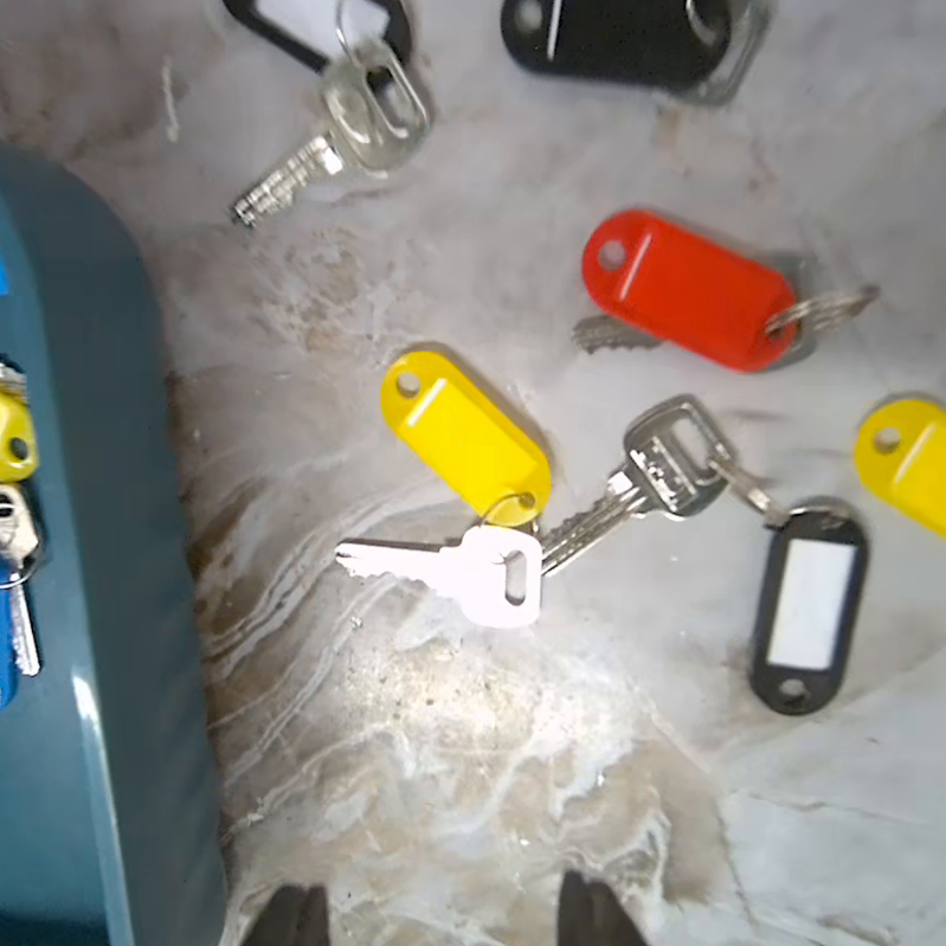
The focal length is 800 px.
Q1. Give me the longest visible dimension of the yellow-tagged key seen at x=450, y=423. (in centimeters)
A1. 4.9 cm.

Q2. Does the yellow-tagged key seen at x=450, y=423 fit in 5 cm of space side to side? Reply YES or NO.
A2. YES.

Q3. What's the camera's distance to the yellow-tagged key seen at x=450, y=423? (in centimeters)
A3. 19.4 cm.

